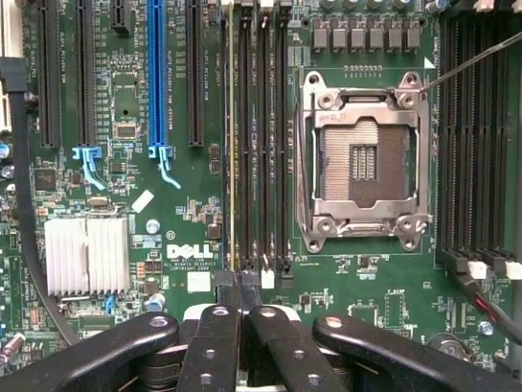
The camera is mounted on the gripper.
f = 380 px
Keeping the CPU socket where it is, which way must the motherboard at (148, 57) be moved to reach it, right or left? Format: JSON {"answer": "right"}
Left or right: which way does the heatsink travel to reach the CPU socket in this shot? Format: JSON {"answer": "right"}
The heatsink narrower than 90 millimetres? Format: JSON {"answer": true}
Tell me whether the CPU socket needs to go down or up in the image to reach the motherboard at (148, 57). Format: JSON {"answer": "up"}
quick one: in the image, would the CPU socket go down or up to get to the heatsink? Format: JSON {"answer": "down"}
